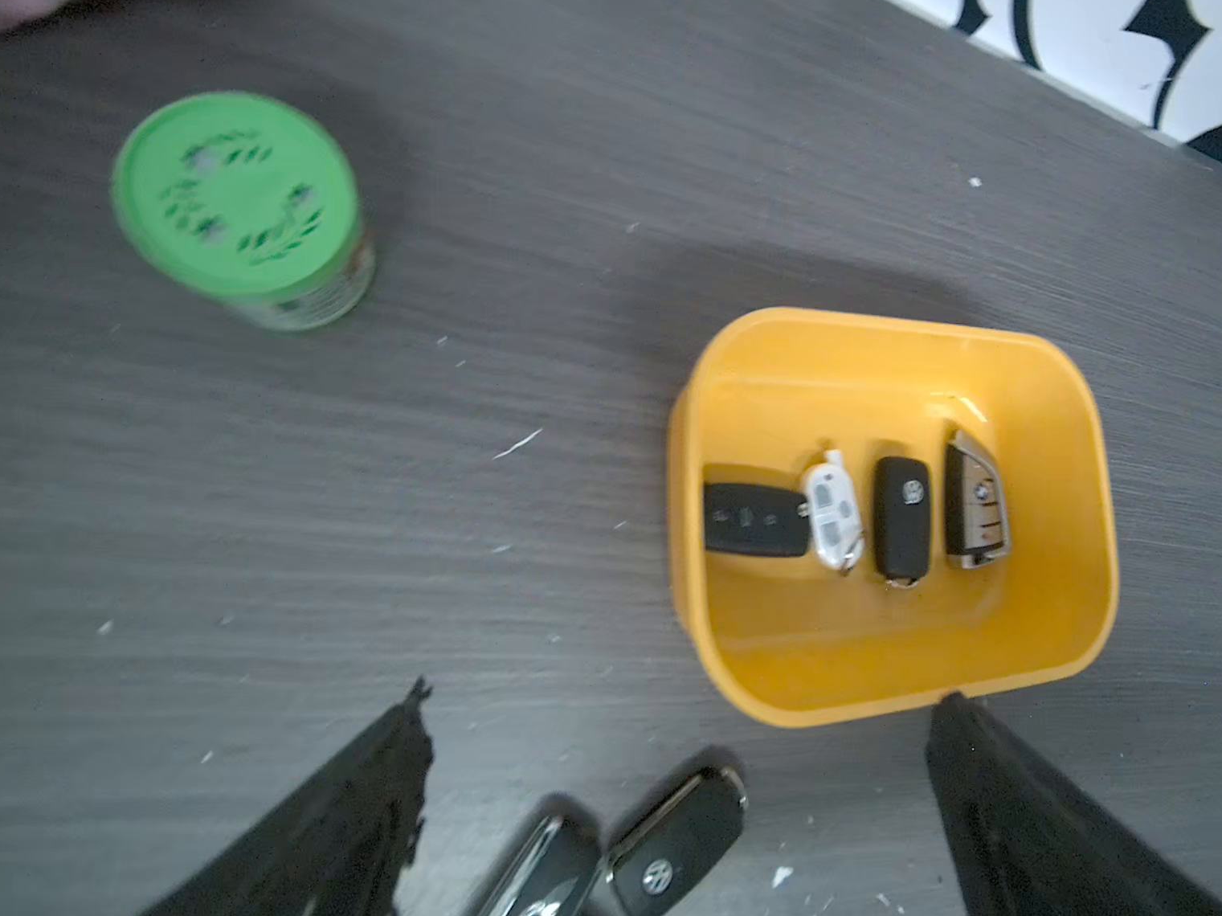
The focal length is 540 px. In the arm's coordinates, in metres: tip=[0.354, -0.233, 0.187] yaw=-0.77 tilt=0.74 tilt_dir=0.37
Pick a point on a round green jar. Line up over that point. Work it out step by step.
Round green jar: at (239, 207)
Spot straight below the gripper: (544, 617)
Gap right in the picture ~ -0.116 m
Gap up in the picture ~ 0.140 m
Picture right, in the arm's axes = (cos(yaw), sin(yaw)) = (cos(-0.77), sin(-0.77)) = (0.718, -0.696)
Picture up, in the arm's axes = (-sin(yaw), cos(yaw)) = (0.696, 0.718)
Move = gap right * picture right + gap up * picture up = -0.116 * (0.718, -0.696) + 0.140 * (0.696, 0.718) = (0.014, 0.181) m
Target = tip + move = (0.354, -0.233) + (0.014, 0.181) = (0.368, -0.052) m
Distance to move = sqrt(0.014**2 + 0.181**2) = 0.182 m
Lined up before moving (within 0.02 m)? 0.182 >= 0.02, so no
